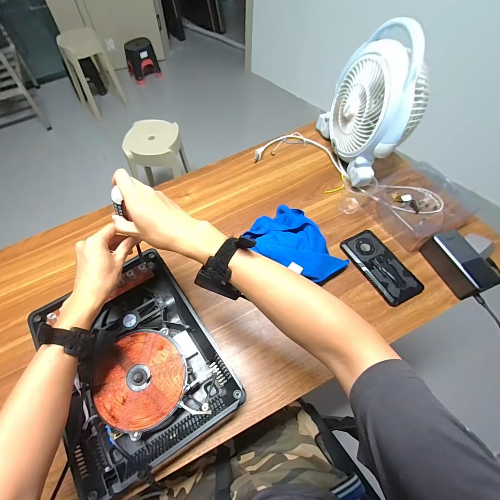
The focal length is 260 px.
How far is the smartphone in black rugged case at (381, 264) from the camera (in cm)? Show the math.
Edges: (354, 235), (410, 299)
Physical span ≈ 17.8 cm
Apparent span = sqrt((410 - 354)^2 + (299 - 235)^2) = 85 px
Depth = focal length * physical span / apparent span = 260 * 17.8 / 85 = 54.4 cm
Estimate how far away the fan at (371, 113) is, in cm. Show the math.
Edges: (424, 37), (333, 151)
Physical span ≈ 33.0 cm
Apparent span = sqrt((424 - 333)^2 + (151 - 37)^2) = 146 px
Depth = focal length * physical span / apparent span = 260 * 33.0 / 146 = 58.8 cm
